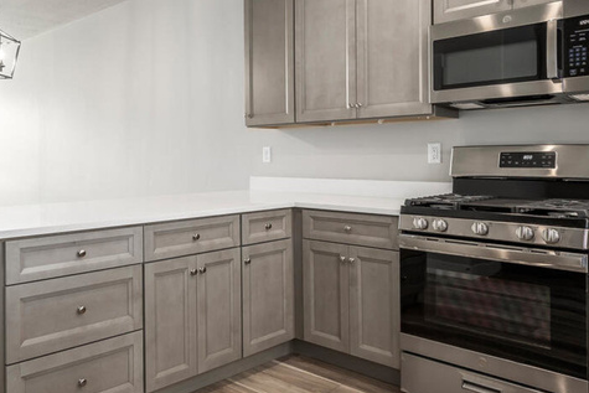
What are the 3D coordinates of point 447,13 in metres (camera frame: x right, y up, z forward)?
(0.71, 0.89, 2.84)

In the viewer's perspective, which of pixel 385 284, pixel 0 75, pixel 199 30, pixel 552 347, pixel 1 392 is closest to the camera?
pixel 1 392

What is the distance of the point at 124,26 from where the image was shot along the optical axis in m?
5.13

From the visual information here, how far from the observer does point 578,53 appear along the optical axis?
2481 millimetres

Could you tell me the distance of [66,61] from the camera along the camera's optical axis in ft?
19.5

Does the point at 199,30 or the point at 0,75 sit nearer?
the point at 0,75

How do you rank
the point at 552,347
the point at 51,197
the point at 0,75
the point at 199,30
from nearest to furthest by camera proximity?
the point at 552,347
the point at 0,75
the point at 199,30
the point at 51,197

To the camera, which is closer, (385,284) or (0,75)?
(385,284)

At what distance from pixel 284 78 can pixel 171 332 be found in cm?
168

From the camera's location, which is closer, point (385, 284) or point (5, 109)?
point (385, 284)

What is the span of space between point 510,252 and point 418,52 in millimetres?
1073

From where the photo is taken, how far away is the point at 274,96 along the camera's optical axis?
358 cm

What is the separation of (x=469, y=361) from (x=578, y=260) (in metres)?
0.64

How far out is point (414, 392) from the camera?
2.82 m

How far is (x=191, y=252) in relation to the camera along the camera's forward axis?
8.92 ft

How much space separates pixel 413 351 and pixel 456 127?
3.94 feet

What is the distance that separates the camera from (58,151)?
239 inches

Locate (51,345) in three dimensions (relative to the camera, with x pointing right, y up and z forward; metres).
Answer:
(-0.96, -0.58, 2.18)

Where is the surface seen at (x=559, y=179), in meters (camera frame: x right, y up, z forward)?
(1.19, 0.09, 2.84)

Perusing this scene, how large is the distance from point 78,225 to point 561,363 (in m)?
1.96

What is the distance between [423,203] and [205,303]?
3.72ft

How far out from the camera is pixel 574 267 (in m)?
2.36

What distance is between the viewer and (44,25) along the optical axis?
19.4 feet
